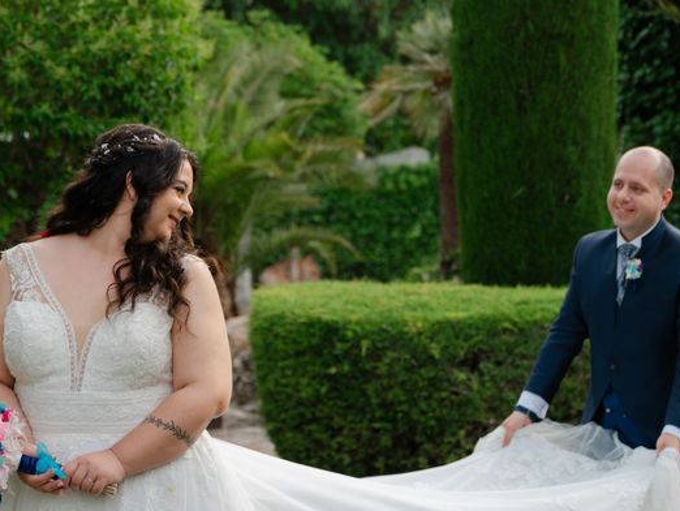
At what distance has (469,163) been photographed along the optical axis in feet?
32.0

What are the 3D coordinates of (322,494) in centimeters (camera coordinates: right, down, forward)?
(-6, 79, 402)

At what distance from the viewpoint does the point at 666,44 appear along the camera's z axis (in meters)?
12.1

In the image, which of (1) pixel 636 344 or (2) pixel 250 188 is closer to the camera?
(1) pixel 636 344

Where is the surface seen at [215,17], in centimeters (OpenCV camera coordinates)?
(-255, -488, 2503)

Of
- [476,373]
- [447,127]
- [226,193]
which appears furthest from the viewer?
[447,127]

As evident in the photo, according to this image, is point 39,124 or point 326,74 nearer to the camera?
point 39,124

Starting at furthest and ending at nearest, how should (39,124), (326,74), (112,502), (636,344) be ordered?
(326,74)
(39,124)
(636,344)
(112,502)

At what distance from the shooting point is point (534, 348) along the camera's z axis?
7.55 m

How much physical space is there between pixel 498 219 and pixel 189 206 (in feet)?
20.4

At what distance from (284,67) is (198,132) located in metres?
4.82

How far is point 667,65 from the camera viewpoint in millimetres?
12175

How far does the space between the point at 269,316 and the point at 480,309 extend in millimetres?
1410

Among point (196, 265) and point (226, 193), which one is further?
point (226, 193)

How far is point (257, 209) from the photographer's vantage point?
1713cm

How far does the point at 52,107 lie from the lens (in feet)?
31.1

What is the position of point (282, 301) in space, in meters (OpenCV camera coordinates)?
(-0.39, 0.32, 8.27)

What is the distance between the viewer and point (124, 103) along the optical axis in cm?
959

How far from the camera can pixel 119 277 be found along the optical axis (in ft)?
11.4

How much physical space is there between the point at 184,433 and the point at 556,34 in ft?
22.3

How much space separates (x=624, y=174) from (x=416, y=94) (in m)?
18.6

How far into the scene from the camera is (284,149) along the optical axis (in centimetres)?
1710

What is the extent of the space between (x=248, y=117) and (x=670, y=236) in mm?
13915
